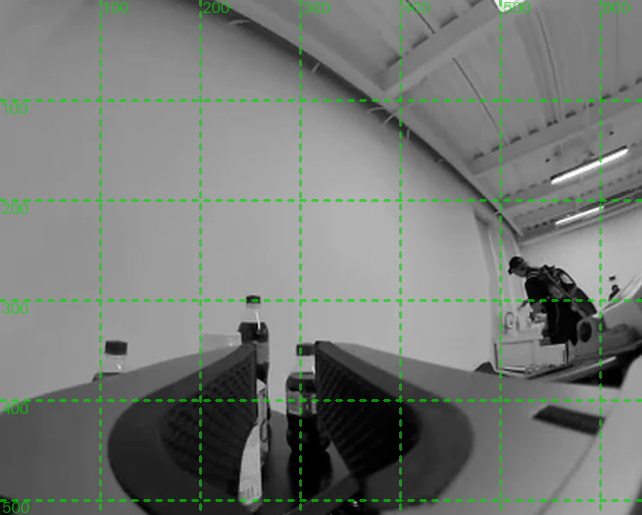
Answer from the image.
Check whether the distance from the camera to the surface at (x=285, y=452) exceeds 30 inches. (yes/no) no
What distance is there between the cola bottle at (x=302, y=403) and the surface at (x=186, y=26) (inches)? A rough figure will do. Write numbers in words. sixty inches
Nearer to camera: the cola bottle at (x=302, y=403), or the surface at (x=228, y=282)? the cola bottle at (x=302, y=403)
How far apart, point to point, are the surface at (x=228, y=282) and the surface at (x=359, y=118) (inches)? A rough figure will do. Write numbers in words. fifty-eight inches
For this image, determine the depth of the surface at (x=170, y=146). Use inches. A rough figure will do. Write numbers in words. twenty-eight inches
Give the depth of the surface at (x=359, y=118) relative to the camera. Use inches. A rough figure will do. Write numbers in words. sixty-four inches
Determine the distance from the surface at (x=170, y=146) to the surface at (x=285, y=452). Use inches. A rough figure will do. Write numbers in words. thirty-five inches
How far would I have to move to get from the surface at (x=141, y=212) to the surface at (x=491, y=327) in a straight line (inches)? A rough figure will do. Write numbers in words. one hundred thirty inches
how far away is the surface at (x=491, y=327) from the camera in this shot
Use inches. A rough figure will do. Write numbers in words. one hundred three inches
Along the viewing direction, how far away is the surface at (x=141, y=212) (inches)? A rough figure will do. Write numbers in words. twenty-five inches
